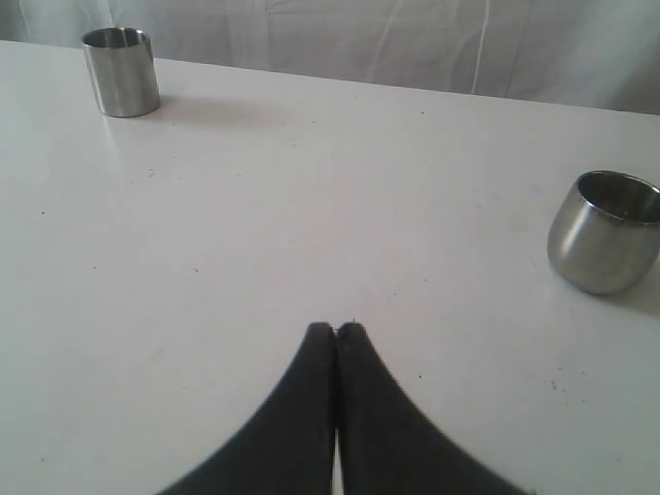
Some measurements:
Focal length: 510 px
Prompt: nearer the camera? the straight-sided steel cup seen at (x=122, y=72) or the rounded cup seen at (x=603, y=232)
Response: the rounded cup

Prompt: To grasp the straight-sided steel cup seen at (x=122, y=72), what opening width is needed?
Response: 0.068 meters

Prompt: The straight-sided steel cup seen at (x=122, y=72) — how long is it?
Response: 0.111 meters

